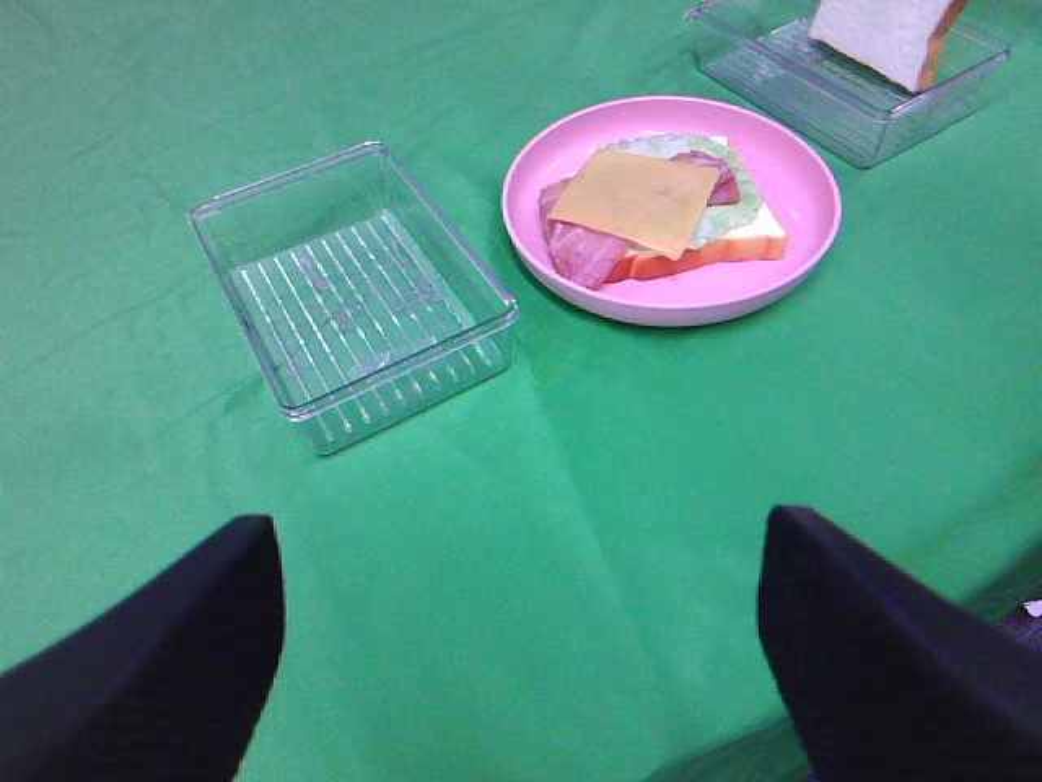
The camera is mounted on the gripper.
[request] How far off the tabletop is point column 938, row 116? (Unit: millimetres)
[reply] It's 20 millimetres up.
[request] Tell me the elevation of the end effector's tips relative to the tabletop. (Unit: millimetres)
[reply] The tips are 244 millimetres up.
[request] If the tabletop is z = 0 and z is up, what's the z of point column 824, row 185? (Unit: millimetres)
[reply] It's 28 millimetres up.
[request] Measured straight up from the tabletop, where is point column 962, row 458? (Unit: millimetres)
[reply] It's 0 millimetres up.
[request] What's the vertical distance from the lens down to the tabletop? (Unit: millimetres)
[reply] It's 356 millimetres up.
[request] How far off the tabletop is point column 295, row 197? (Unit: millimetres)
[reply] It's 33 millimetres up.
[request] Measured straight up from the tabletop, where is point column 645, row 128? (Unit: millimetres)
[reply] It's 20 millimetres up.
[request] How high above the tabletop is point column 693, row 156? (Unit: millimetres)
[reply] Its height is 29 millimetres.
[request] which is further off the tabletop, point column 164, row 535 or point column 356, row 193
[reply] It's point column 356, row 193.
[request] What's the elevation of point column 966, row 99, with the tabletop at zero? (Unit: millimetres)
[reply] It's 22 millimetres up.
